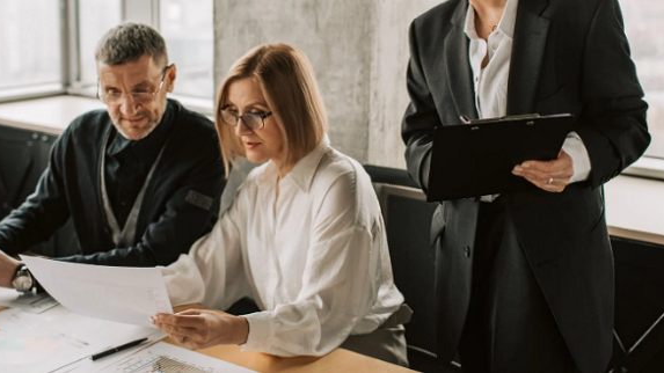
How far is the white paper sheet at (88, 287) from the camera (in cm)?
158.7
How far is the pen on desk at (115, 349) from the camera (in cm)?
150.9
